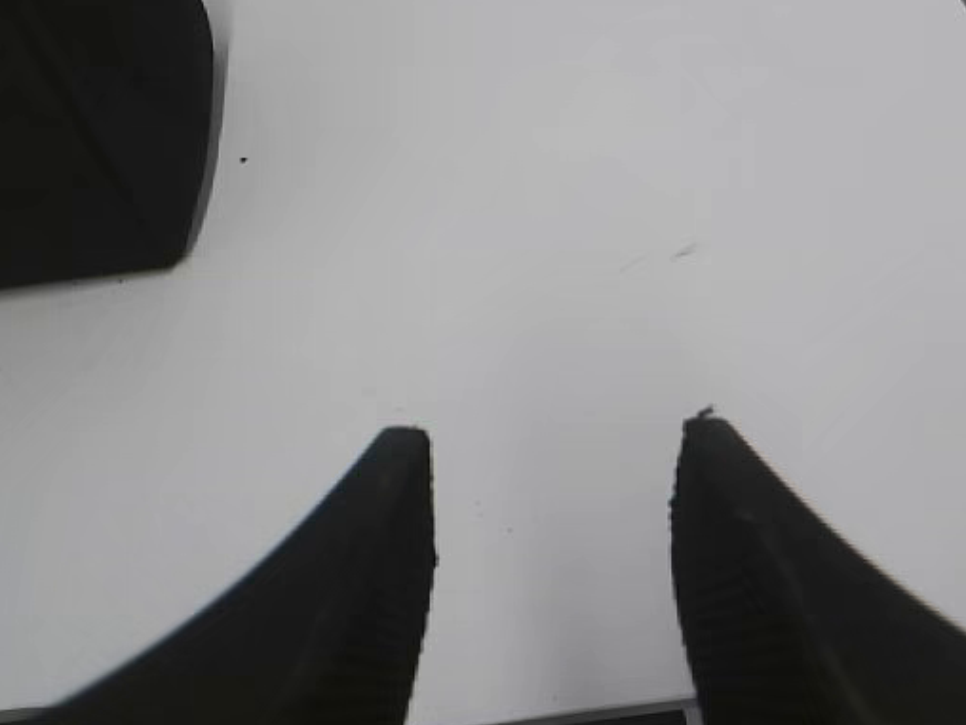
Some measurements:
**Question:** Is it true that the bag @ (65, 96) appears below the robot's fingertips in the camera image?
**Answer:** No.

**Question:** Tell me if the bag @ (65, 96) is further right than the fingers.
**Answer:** No

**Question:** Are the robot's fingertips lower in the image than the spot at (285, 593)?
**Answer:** No.

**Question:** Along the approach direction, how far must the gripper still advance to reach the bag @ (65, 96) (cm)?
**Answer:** Something like 19.3 centimeters.

